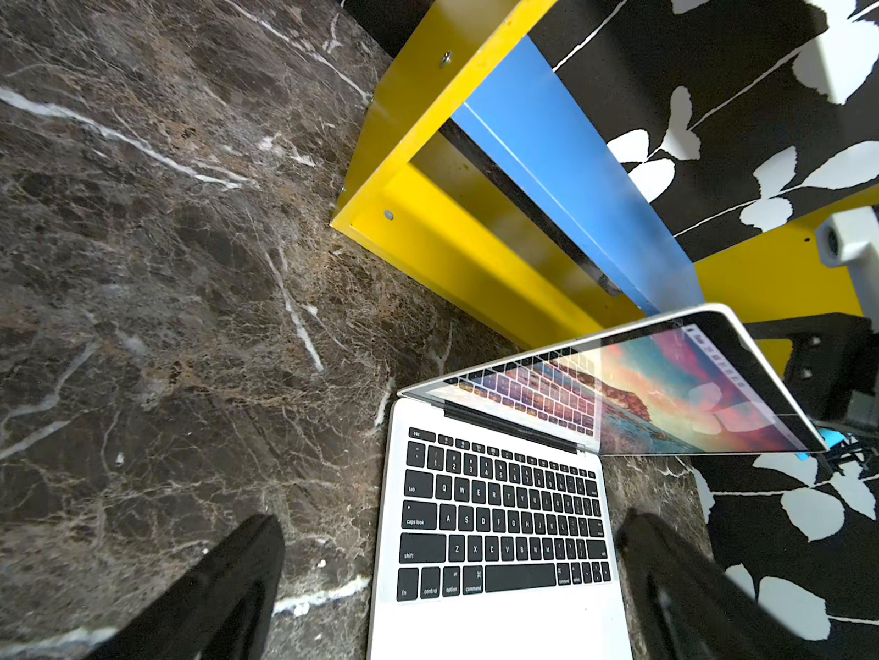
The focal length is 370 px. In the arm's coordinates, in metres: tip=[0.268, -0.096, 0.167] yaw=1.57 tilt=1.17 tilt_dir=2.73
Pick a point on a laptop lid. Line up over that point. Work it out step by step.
Laptop lid: pixel (667, 386)
Where the gripper would land: (247, 543)
Offset right in the picture ≈ 0.145 m
Offset up in the picture ≈ 0.069 m
Picture right, in the arm's axes = (cos(yaw), sin(yaw)) = (cos(1.57), sin(1.57)) = (0.001, 1.000)
Picture up, in the arm's axes = (-sin(yaw), cos(yaw)) = (-1.000, 0.001)
Move = offset right × picture right + offset up × picture up = 0.145 × (0.001, 1.000) + 0.069 × (-1.000, 0.001) = (-0.069, 0.145) m
New position = tip + move = (0.268, -0.096) + (-0.069, 0.145) = (0.199, 0.049) m
Distance to move = √((-0.069)² + 0.145²) = 0.161 m
Lined up to begin with (within 0.02 m)? 0.161 ≥ 0.02, so no
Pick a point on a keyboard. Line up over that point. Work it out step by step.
Keyboard: pixel (502, 516)
Where the gripper would land: (247, 543)
Offset right in the picture ≈ 0.197 m
Offset up in the picture ≈ 0.020 m
Picture right, in the arm's axes = (cos(yaw), sin(yaw)) = (cos(1.57), sin(1.57)) = (0.001, 1.000)
Picture up, in the arm's axes = (-sin(yaw), cos(yaw)) = (-1.000, 0.001)
Move = offset right × picture right + offset up × picture up = 0.197 × (0.001, 1.000) + 0.020 × (-1.000, 0.001) = (-0.020, 0.197) m
New position = tip + move = (0.268, -0.096) + (-0.020, 0.197) = (0.248, 0.101) m
Distance to move = √((-0.020)² + 0.197²) = 0.198 m
Lined up to begin with (within 0.02 m)? 0.198 ≥ 0.02, so no
